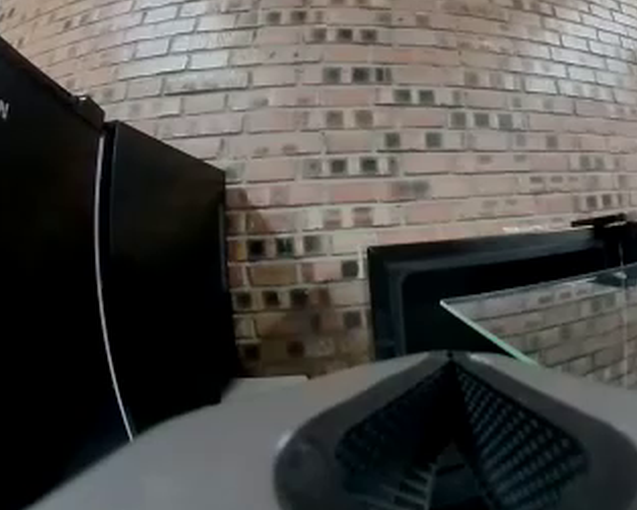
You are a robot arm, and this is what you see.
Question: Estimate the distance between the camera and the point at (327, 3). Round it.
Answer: 27 inches

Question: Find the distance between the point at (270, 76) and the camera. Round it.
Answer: 28 inches

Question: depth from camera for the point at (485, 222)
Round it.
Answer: 26 inches

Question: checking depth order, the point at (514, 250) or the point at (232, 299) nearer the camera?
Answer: The point at (514, 250)

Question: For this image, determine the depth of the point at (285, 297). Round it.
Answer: 29 inches

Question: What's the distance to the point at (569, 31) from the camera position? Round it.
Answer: 22 inches

